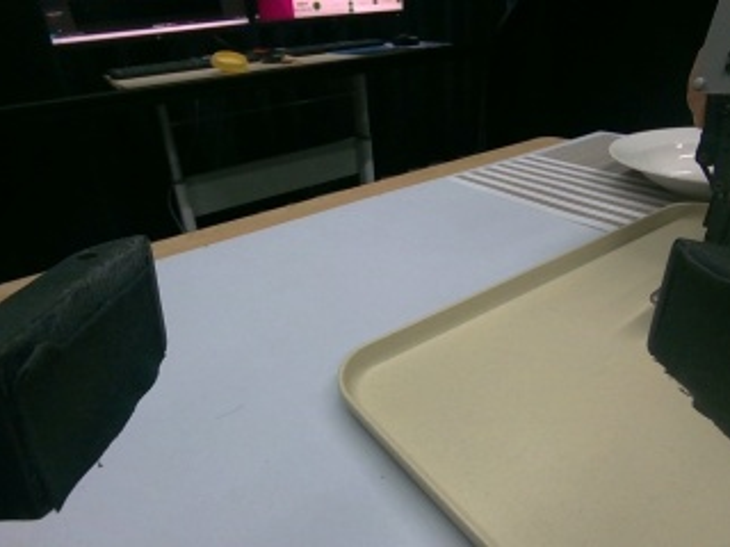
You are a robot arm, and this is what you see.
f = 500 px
nearer item, the tray at (576, 436) vs the surface at (569, 520): the surface at (569, 520)
the surface at (489, 265) camera range: 39.7 centimeters
line length the surface at (639, 507) to the tray at (576, 436): 4.1 centimeters
the surface at (331, 30) distance from viewpoint: 197.0 centimeters
distance camera to the surface at (99, 206): 173.7 centimeters
